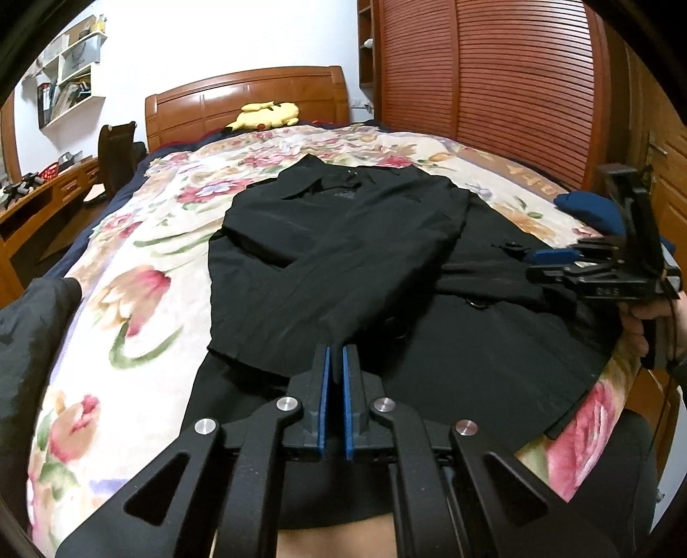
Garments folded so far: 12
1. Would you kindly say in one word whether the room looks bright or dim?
Bright
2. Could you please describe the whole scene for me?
This is a bedroom seen from a gripper's camera, with a black garment spread out on a floral-covered bed. A wooden headboard and a yellow plush toy are at the far end, with a desk and shelves on the left and a slatted wooden wardrobe on the right. A hand holding another black device comes in from the right edge.
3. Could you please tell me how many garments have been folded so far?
12 garments
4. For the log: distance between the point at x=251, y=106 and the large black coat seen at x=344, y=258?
The distance of the point at x=251, y=106 from the large black coat seen at x=344, y=258 is about 1541 millimetres.
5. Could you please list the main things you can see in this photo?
I can see a bed with patterned bedding, a dark garment, a plush toy, a wooden desk, wall shelves, a wardrobe and gripper hardware.
